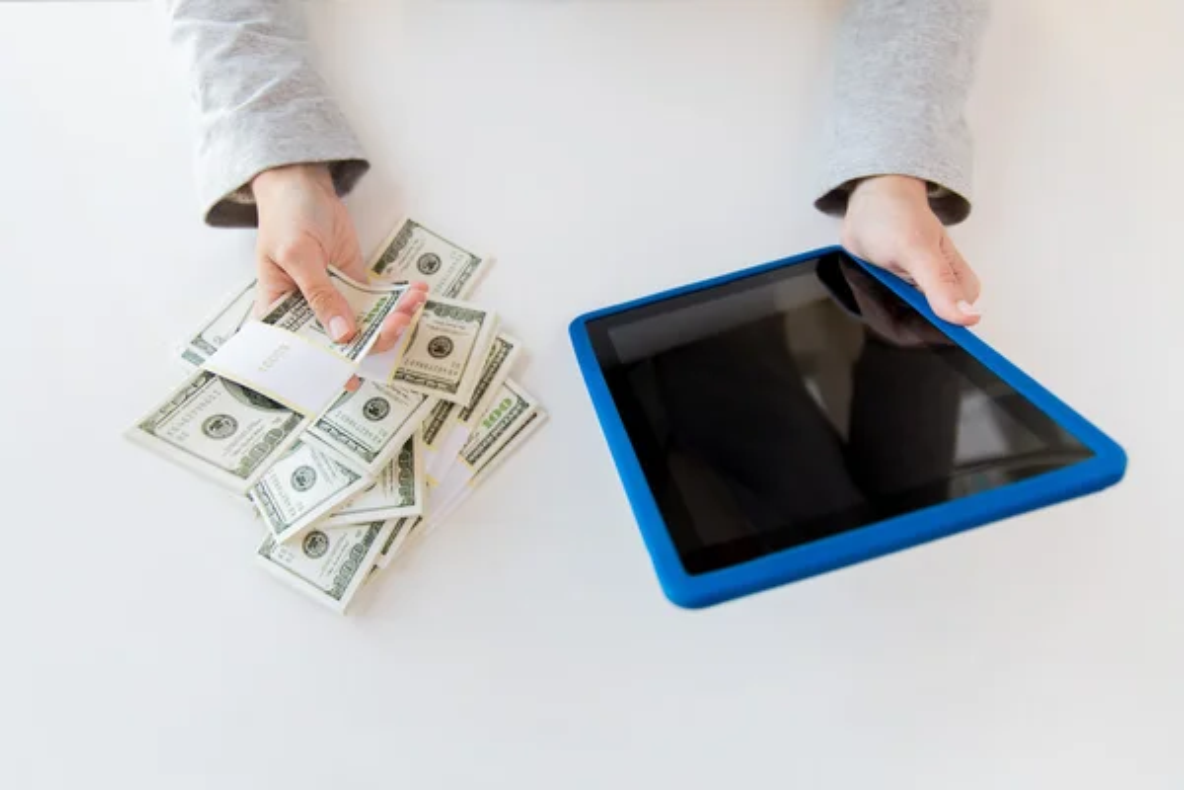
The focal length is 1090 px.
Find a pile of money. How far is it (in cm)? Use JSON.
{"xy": [366, 421], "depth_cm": 69.3}
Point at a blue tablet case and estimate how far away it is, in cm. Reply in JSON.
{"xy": [863, 536], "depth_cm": 57.1}
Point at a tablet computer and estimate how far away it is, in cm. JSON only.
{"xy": [815, 425], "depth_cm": 62.8}
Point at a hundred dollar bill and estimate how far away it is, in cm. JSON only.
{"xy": [220, 429], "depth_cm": 71.2}
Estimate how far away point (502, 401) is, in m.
0.723
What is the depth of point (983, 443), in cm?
59.7
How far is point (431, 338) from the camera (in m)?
0.731
